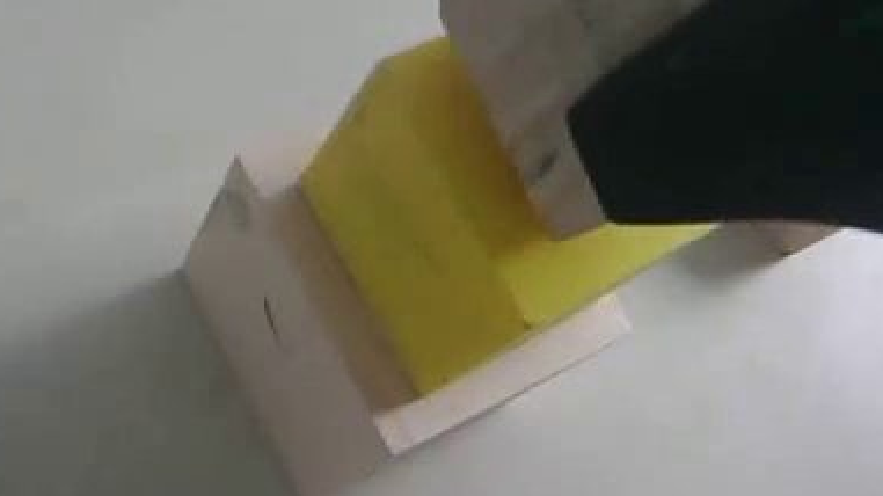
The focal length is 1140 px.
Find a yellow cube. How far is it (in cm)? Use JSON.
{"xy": [411, 186], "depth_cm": 23.0}
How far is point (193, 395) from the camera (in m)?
0.33
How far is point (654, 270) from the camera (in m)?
0.41
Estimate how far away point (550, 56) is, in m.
0.18
